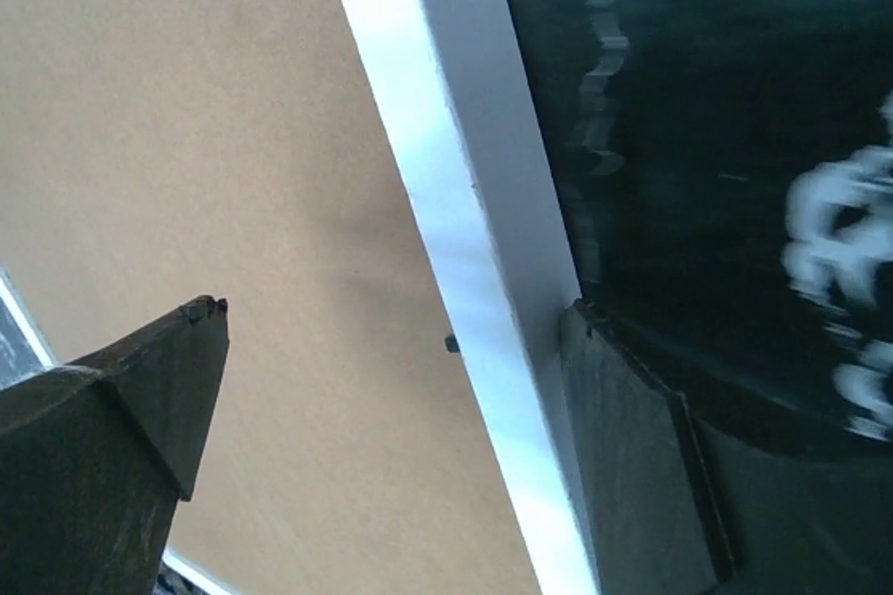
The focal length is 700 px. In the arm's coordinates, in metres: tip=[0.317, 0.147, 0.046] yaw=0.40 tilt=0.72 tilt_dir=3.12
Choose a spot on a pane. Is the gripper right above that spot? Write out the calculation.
Pane: pixel (807, 5)
Spot straight below the gripper: (464, 249)
Gap right in the image ≈ 0.057 m
Gap up in the image ≈ 0.068 m
Image right, in the arm's axes = (cos(yaw), sin(yaw)) = (cos(0.40), sin(0.40)) = (0.921, 0.389)
Image up, in the arm's axes = (-sin(yaw), cos(yaw)) = (-0.389, 0.921)
Move = gap right × image right + gap up × image up = 0.057 × (0.921, 0.389) + 0.068 × (-0.389, 0.921) = (0.026, 0.085) m
New position = tip + move = (0.317, 0.147) + (0.026, 0.085) = (0.343, 0.232) m
Length of the move = √(0.026² + 0.085²) = 0.089 m
Lined up (within 0.02 m)? 0.089 ≥ 0.02, so no
